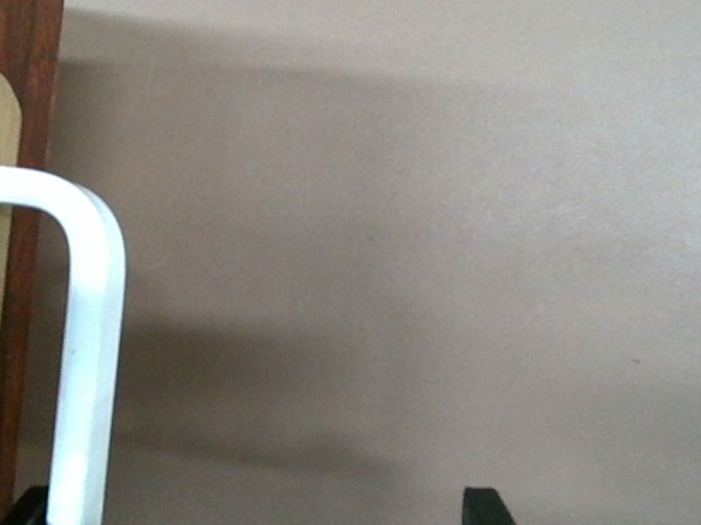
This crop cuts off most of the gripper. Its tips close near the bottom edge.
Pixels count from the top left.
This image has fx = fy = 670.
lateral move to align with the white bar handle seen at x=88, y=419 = 33 mm to the left.
